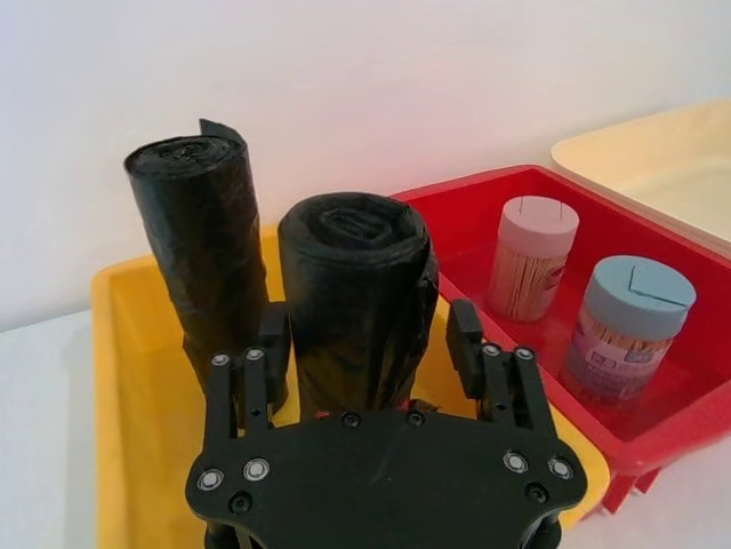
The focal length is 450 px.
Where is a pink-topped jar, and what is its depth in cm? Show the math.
Location: (531, 257)
Endpoints: (511, 318), (545, 198)
Size in pixels = √((545 - 511)² + (318 - 198)²) = 125 px
Actual size ≈ 10.1 cm
Distance from the camera = focal length · actual size / size in pixels = 450 · 10.1 / 125 = 36.4 cm
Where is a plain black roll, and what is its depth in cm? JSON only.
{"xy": [194, 229], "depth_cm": 18.5}
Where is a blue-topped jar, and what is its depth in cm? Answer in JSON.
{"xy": [626, 326], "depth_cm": 25.7}
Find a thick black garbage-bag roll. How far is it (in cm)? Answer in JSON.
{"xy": [354, 263], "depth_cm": 14.2}
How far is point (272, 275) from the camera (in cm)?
33.6
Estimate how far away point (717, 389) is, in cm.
23.0
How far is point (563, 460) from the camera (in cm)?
11.3
